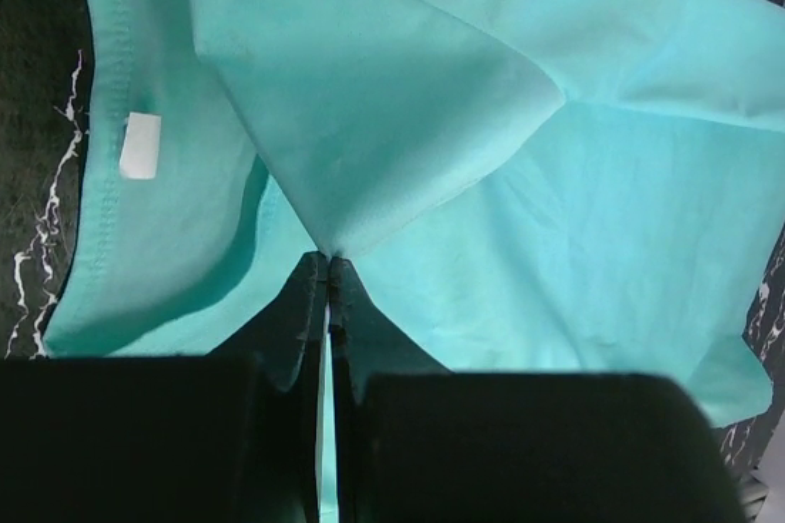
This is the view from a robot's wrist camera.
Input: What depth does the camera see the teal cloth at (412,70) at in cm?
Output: 17.6 centimeters
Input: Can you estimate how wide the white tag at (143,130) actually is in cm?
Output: 1.3 centimeters
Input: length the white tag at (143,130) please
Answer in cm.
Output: 2.5 centimeters
